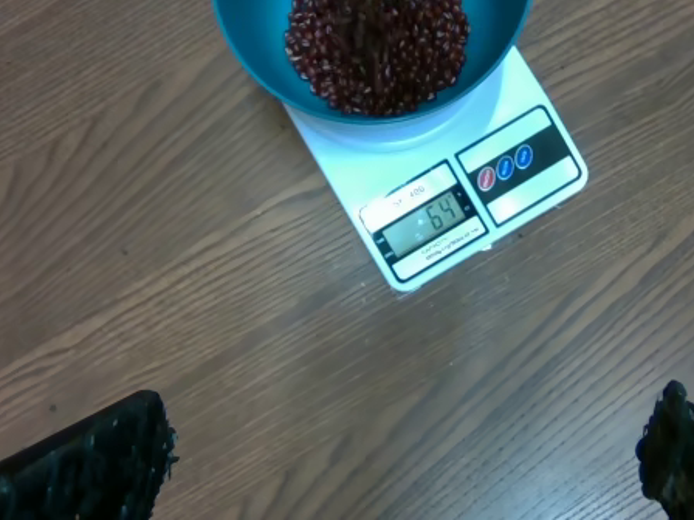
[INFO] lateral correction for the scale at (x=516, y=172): 66 millimeters to the right
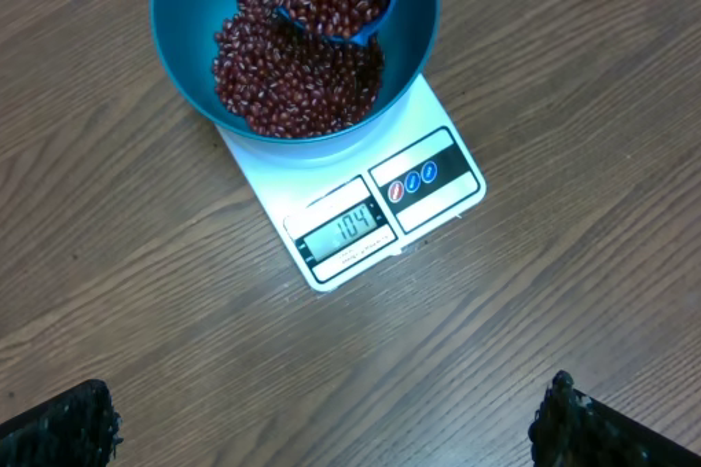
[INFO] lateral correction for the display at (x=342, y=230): 7 millimeters to the right
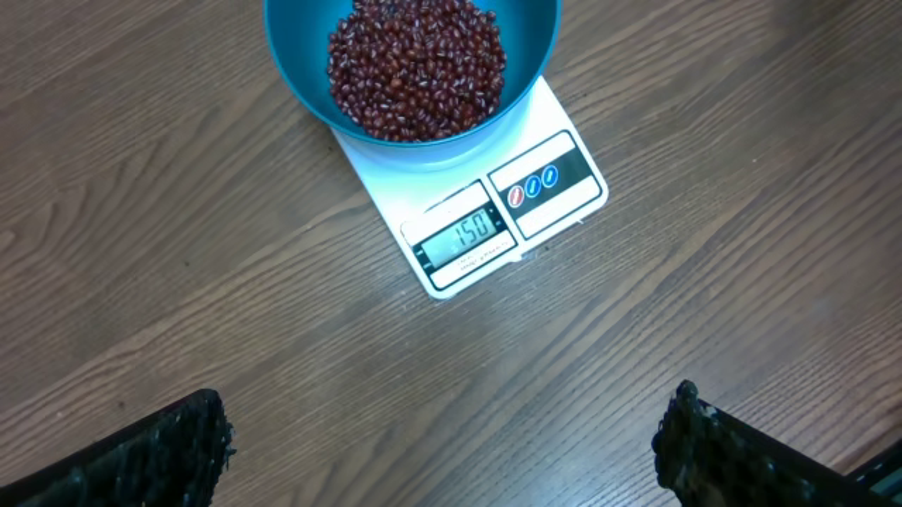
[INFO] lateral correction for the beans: 23 millimeters to the left
